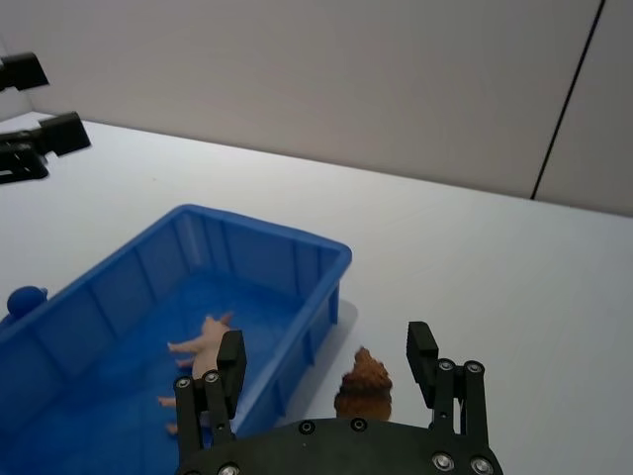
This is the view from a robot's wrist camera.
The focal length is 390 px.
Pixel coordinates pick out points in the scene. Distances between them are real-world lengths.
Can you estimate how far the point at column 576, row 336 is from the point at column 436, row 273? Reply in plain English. My estimate is 12.9 centimetres.
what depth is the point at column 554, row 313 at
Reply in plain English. About 35.1 centimetres from the camera.
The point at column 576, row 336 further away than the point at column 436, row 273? no
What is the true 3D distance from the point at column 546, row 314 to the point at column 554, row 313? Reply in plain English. ~0.7 centimetres
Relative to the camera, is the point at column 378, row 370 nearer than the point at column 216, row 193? yes
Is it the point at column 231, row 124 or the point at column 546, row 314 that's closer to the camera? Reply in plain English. That would be the point at column 546, row 314.
